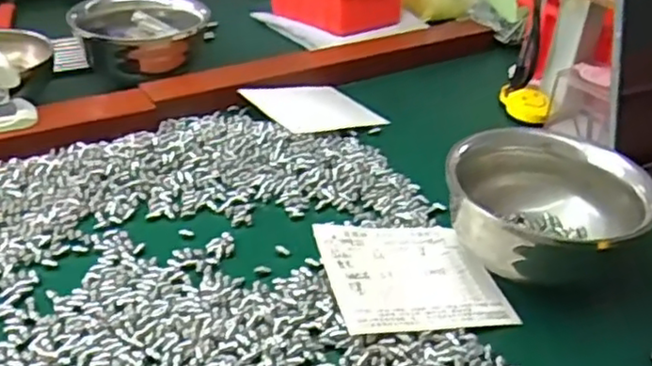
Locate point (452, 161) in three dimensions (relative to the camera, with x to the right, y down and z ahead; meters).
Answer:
(0.079, -0.014, 0.419)

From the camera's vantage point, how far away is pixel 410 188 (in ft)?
1.657

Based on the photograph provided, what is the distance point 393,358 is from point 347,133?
0.253m

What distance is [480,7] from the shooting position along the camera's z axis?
2.604ft

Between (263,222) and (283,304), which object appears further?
(263,222)

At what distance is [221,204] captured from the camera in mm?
480

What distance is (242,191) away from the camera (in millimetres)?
494

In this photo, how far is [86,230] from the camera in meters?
0.445

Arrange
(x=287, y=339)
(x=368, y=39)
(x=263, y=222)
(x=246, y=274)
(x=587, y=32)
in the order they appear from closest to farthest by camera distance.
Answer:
(x=287, y=339), (x=246, y=274), (x=263, y=222), (x=587, y=32), (x=368, y=39)

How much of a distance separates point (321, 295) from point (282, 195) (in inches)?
4.58

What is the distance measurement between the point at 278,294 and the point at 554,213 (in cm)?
19.5

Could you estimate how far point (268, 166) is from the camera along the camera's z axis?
0.517 m

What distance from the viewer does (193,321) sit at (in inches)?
14.86

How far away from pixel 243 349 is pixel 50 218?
0.597 feet

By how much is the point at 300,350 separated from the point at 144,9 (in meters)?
0.414

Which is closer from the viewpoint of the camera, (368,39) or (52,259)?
(52,259)

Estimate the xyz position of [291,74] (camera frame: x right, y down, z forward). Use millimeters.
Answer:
(-36, -110, 678)

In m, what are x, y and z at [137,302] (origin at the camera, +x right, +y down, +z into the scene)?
(-0.110, 0.070, 0.389)

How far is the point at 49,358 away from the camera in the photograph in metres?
0.351

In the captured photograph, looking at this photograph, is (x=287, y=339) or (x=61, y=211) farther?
(x=61, y=211)

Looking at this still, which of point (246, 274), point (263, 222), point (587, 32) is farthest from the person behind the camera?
point (587, 32)

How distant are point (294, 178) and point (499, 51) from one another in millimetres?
375

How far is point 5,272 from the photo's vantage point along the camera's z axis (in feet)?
1.332
